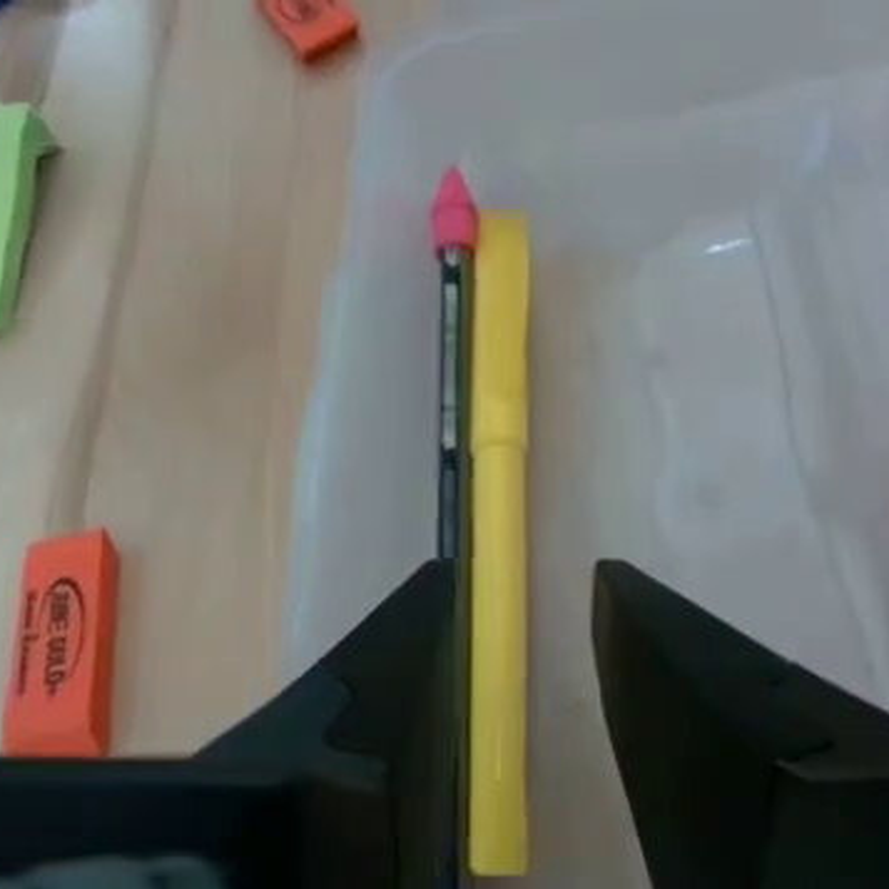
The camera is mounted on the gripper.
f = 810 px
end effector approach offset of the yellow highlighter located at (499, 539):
4.1 cm
